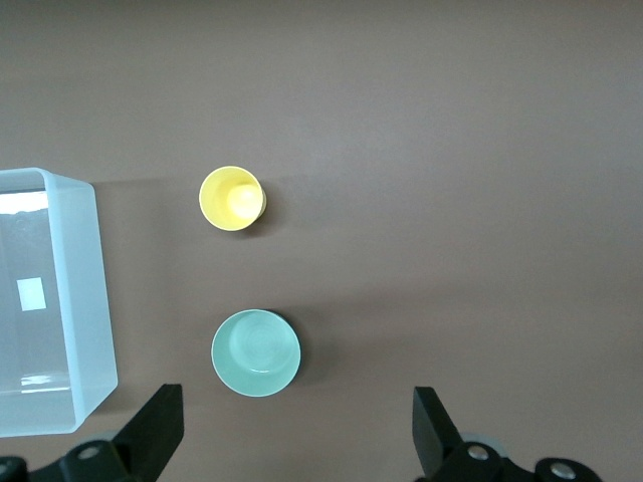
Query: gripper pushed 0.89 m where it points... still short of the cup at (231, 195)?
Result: no
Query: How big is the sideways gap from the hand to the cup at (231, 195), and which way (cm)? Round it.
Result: left by 11 cm
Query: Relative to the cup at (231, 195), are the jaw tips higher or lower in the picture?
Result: lower
